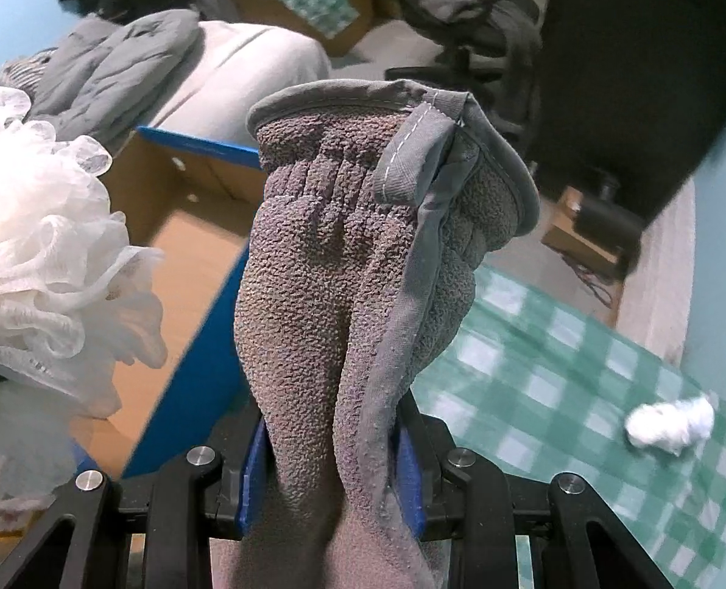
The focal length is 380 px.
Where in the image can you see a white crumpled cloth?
[669,423]

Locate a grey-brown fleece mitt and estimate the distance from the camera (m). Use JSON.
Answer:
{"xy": [359, 277], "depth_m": 0.092}

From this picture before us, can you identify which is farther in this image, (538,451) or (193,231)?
(193,231)

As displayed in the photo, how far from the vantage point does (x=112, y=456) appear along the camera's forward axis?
10.38 inches

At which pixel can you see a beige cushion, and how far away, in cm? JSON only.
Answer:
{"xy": [249, 64], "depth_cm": 90.1}

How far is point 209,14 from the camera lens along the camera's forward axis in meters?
1.465

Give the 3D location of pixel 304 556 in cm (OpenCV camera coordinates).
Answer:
(-1.4, 7.1, 8.2)

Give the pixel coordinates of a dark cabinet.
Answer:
(651, 33)

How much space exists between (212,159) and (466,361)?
29.6 centimetres

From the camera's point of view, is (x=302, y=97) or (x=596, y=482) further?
(x=596, y=482)

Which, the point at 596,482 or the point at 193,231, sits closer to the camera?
the point at 596,482

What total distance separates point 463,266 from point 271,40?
46.33 inches

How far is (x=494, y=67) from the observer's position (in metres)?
1.232

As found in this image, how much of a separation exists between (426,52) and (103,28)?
1416mm

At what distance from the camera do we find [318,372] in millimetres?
90

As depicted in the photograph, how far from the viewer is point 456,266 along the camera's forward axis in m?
0.095

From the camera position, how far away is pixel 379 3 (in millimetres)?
1532

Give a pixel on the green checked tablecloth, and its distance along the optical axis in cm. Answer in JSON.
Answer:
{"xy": [560, 386], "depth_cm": 28.8}

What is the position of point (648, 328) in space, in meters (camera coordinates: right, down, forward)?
(0.705, 0.082, 0.725)

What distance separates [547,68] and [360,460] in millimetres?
962

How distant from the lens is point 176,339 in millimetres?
337

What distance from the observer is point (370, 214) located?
0.090 meters

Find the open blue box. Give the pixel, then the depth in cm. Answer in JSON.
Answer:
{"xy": [200, 240], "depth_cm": 38.4}
